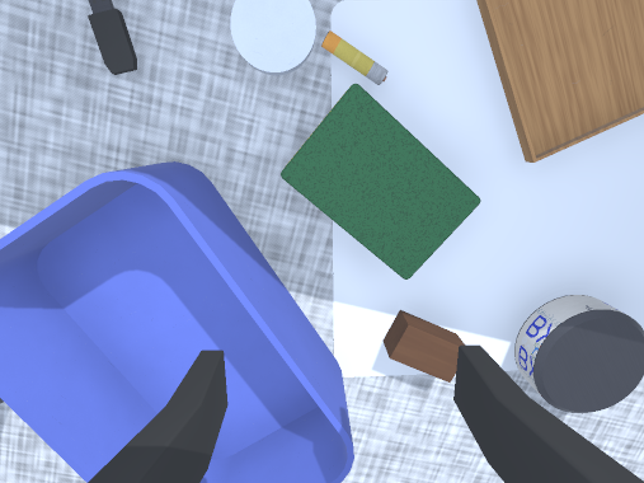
**What's the depth of the can at pixel (581, 353) in this frame (cm)?**
Looks like 27 cm.

**What distance separates the sponge at pixel (380, 183) from the camera (cm)?**
Around 23 cm.

**What is the distance between the camera and the block at pixel (423, 346) (cm)?**
The block at pixel (423, 346) sits about 28 cm away.

**Estimate, in the real 3D scene, the distance from the block at pixel (423, 346) to the can at pixel (581, 353). Use cm.**
approx 11 cm

